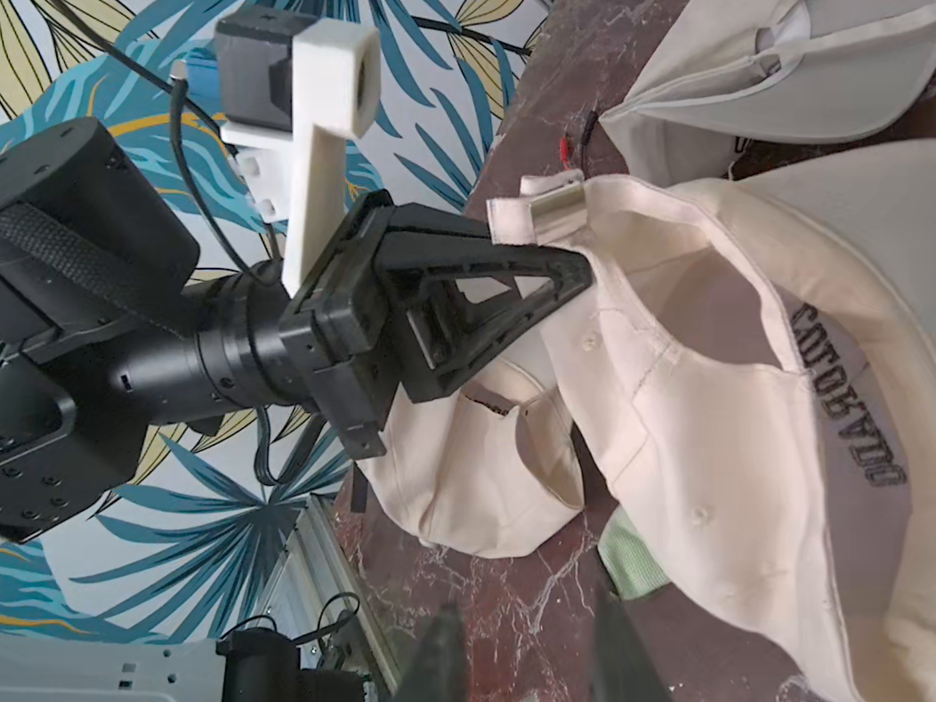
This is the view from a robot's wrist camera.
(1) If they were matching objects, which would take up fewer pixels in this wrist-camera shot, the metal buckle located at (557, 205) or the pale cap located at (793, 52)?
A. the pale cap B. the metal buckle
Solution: A
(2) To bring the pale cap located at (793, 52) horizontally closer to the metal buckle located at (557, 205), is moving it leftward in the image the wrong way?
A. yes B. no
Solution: B
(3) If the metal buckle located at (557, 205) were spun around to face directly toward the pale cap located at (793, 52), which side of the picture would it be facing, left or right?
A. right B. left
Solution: A
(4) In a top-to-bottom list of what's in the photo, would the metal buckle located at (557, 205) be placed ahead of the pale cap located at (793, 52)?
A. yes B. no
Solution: B
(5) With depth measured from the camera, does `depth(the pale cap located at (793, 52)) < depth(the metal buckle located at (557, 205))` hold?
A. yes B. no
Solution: B
